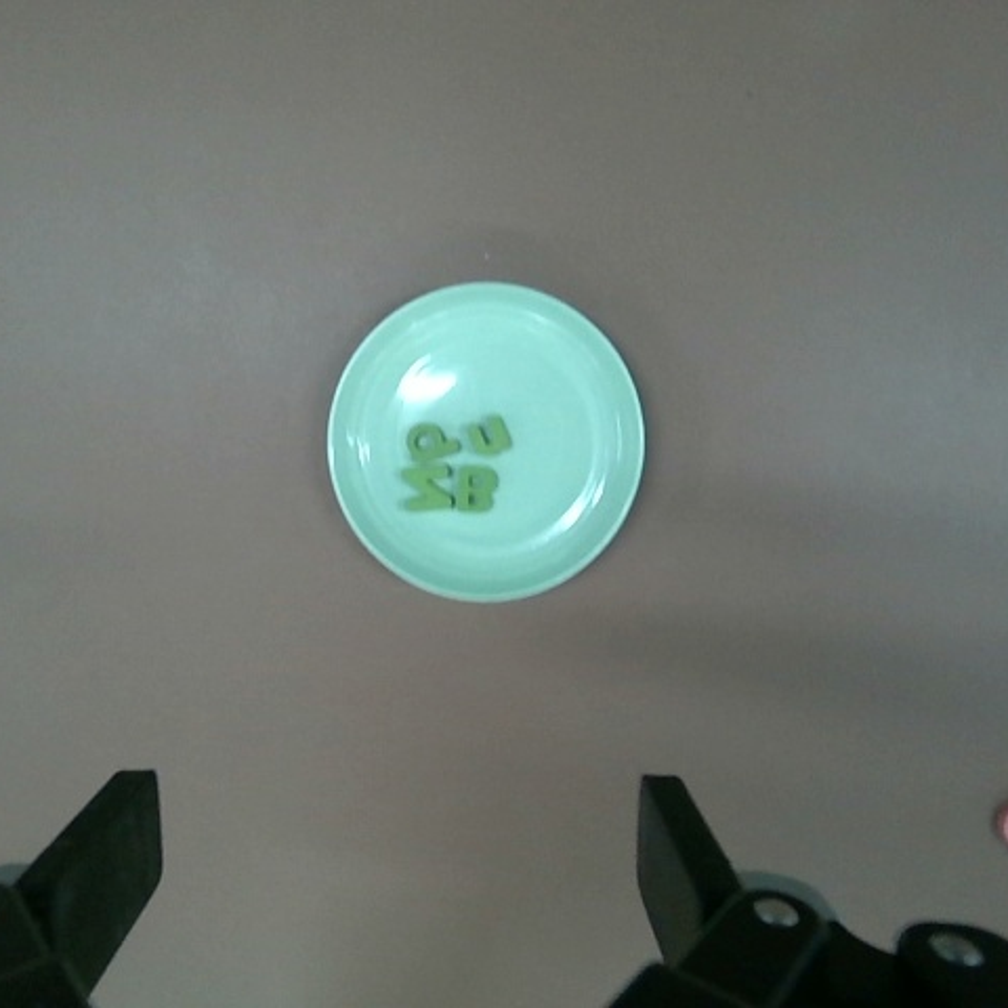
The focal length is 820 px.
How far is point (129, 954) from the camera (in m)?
0.609
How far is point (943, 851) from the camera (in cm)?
55.6
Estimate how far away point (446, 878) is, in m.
0.583
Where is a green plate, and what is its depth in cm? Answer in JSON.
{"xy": [488, 421], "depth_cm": 53.0}
